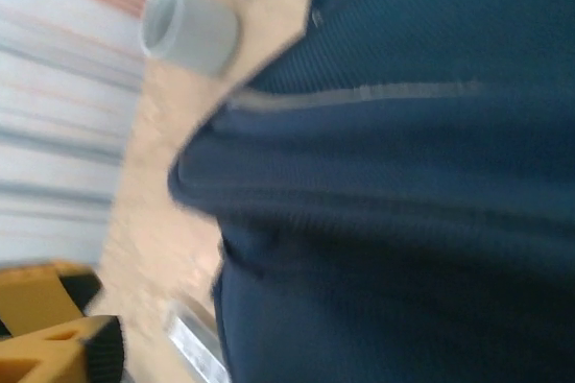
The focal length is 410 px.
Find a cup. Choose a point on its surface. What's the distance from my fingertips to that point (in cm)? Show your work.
Where the fingertips would meet: at (261, 342), depth ≈ 9.4 cm
Cup: at (189, 31), depth ≈ 37.2 cm
Forward = object depth - fingertip depth = 37.2 - 9.4 = 27.8 cm
Right of the fingertips ≈ -6.3 cm
Down from the fingertips ≈ -17.9 cm
Distance = sqrt(forward^2 + right^2 + down^2) = sqrt(27.8^2 + (-6.3)^2 + (-17.9)^2) = 33.7 cm
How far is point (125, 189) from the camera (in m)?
0.56
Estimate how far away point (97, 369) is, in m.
0.08
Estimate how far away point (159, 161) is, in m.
0.51
